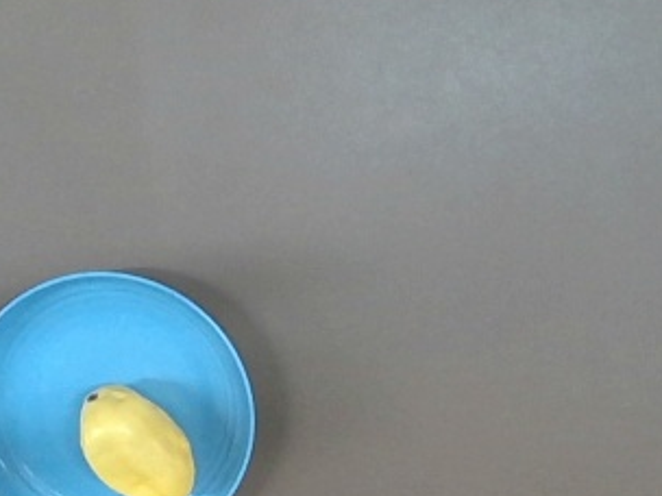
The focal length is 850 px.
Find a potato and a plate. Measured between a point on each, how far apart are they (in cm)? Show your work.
Potato: pixel (138, 449), depth ~ 53.0 cm
Plate: pixel (27, 377), depth ~ 57.6 cm
Offset across the image ~ 9.5 cm
Depth offset = 57.6 - 53.0 = 4.6 cm
Total distance = sqrt(offset across the image**2 + depth offset**2) = sqrt(9.5**2 + 4.6**2) = 10.6 cm
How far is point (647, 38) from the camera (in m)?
0.529
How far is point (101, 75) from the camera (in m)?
0.541
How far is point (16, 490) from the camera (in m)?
0.583
